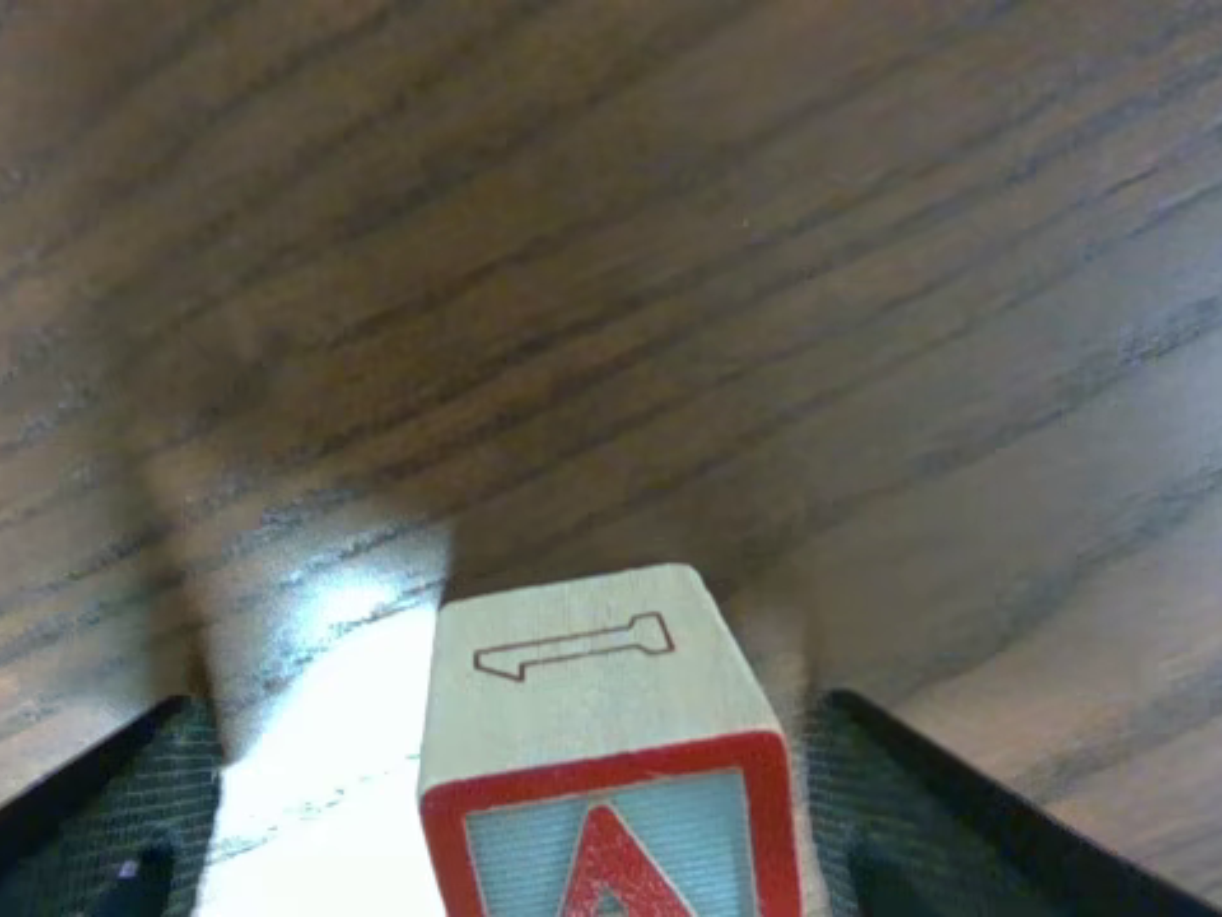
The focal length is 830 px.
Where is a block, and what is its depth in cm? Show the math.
Position in the image: (604, 760)
Edge pixels: (421, 767), (781, 736)
Size in pixels = √((781 - 421)² + (767 - 736)²) = 361 px
Actual size ≈ 2.8 cm
Depth = focal length × actual size / size in pixels = 830 × 2.8 / 361 = 6.4 cm
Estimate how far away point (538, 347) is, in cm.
8.4
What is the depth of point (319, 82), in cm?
7.6
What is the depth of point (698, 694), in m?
0.068
